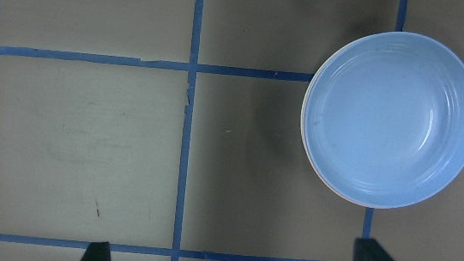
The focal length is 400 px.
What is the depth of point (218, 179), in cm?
50.5
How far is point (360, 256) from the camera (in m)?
0.14
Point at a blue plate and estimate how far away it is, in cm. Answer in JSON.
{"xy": [386, 111], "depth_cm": 48.8}
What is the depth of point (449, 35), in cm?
48.3
